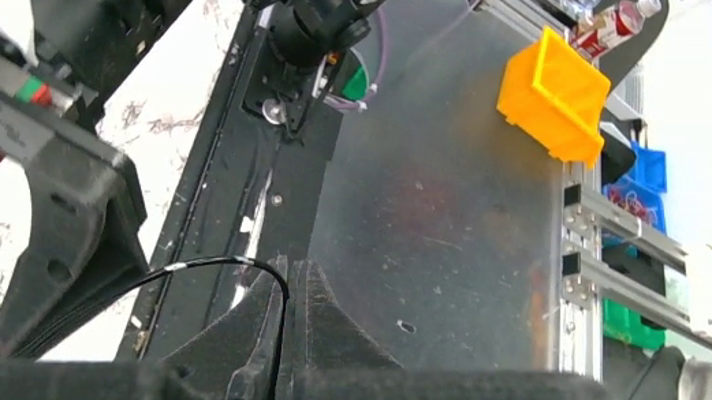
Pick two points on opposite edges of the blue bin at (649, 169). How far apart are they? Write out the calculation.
Real size ≈ 16.1 cm
Edge pixels: (646, 187), (651, 149)
Apparent size = sqrt((651 - 646)^2 + (187 - 149)^2) = 38 px
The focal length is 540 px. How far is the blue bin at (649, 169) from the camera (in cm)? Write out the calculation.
Distance from the camera = focal length * real size / apparent size = 540 * 16.1 / 38 = 228.8 cm
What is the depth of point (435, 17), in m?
0.758
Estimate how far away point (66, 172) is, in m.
0.138
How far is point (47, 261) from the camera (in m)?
0.163
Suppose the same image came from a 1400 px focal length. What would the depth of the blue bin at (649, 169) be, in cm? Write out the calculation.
Distance from the camera = focal length * real size / apparent size = 1400 * 16.1 / 38 = 593.2 cm
